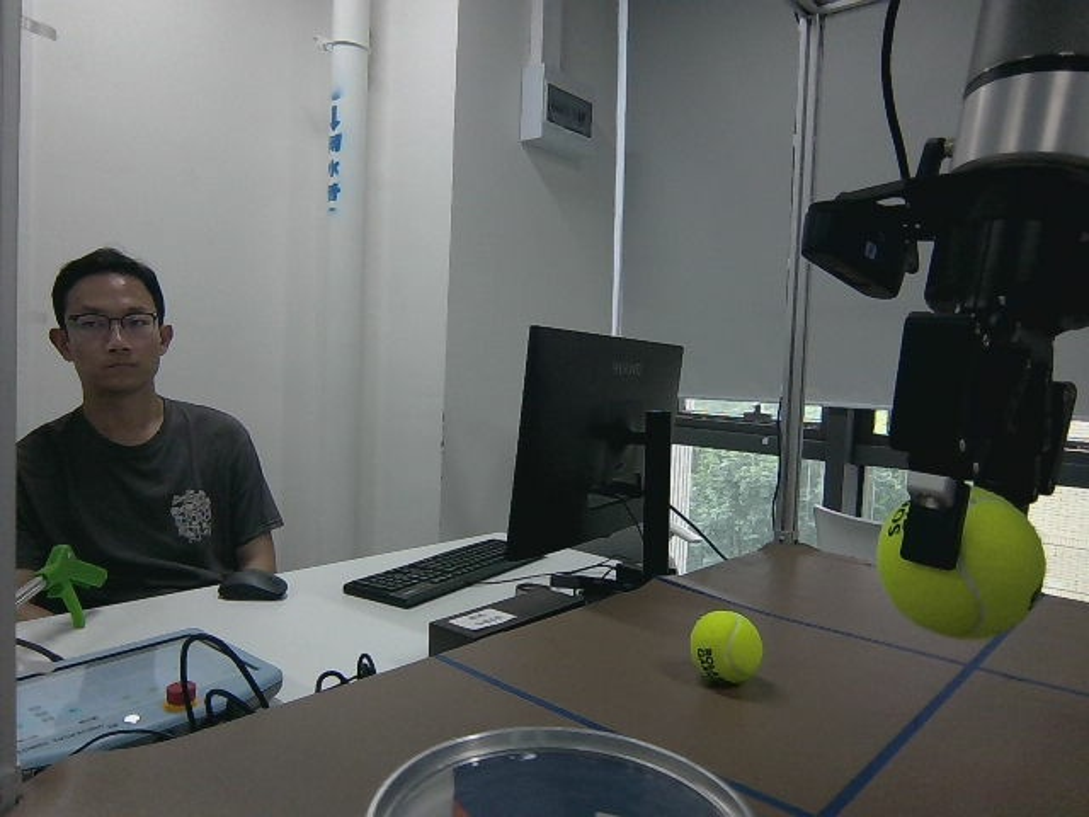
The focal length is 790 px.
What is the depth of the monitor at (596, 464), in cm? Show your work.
Physical span ~ 31.4 cm
Opposite edges: (588, 540), (610, 335)
Span in the image = sqrt((610 - 588)**2 + (540 - 335)**2) = 206 px
Distance = focal length * physical span / span in the image = 790 * 31.4 / 206 = 120.4 cm
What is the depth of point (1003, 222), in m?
0.339
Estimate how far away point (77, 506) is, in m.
1.395
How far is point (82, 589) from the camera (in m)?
1.339
